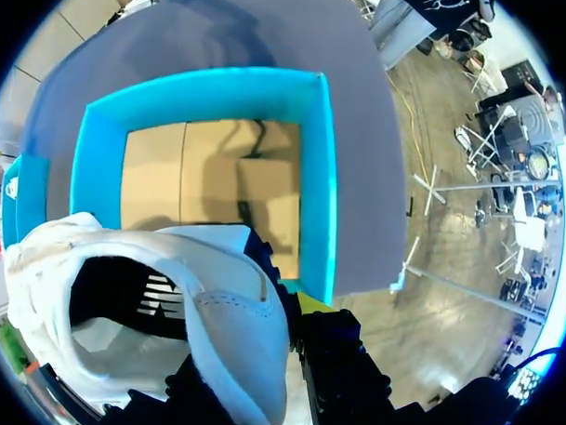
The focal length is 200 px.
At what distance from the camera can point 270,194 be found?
0.330m

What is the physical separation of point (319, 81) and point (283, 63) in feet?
0.686

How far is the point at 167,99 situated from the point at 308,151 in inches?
9.20

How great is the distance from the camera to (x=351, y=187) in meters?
0.353

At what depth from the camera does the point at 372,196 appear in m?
0.359

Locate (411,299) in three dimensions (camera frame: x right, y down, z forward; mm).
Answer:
(1071, 716, 1261)

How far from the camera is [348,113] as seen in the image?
352 millimetres

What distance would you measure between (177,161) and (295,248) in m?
0.263

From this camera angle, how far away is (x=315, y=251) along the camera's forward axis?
0.251 m

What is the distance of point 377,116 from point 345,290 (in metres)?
0.376

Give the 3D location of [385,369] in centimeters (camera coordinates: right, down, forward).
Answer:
(100.9, 151.7, 125.4)

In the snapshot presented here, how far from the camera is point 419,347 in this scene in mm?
1311

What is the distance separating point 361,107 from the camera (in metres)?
0.357

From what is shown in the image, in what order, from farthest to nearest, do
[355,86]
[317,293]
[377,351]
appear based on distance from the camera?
[377,351] → [355,86] → [317,293]

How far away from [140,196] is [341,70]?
503 mm

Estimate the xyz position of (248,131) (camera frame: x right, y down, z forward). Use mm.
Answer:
(-60, -144, 325)

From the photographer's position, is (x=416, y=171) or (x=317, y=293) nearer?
(x=317, y=293)

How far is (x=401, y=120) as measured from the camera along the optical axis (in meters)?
1.217

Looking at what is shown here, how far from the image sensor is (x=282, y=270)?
0.332m

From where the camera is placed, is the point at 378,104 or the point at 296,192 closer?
the point at 296,192

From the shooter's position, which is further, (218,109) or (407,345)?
(407,345)

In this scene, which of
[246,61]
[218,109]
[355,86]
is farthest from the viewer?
[355,86]

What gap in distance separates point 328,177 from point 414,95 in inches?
73.49
